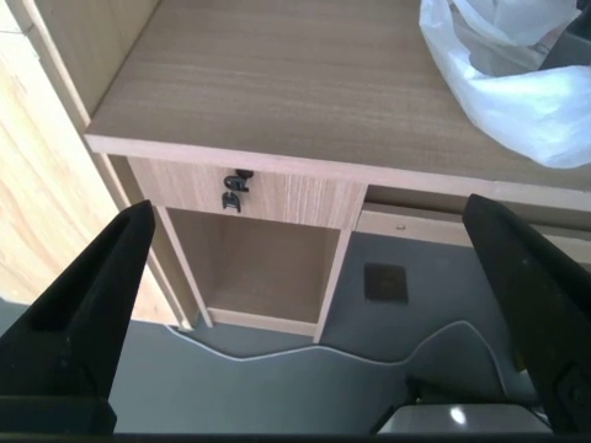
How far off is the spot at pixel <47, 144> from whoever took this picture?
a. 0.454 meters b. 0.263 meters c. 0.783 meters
a
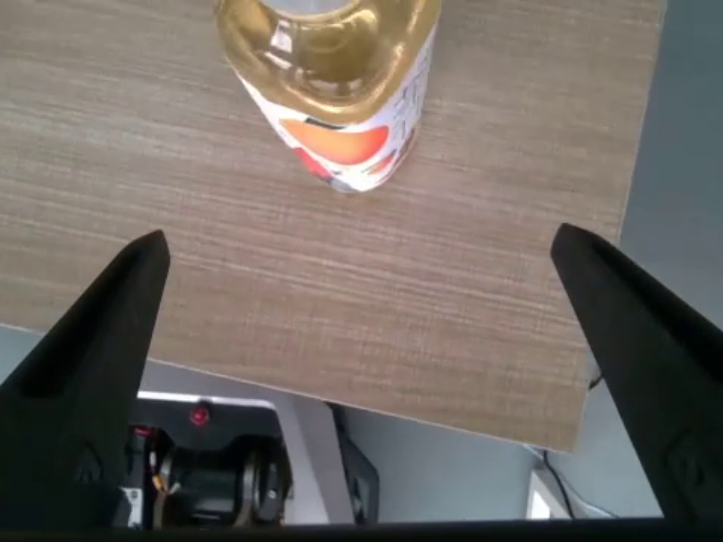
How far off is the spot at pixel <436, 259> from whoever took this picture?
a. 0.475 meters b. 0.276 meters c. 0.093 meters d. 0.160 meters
b
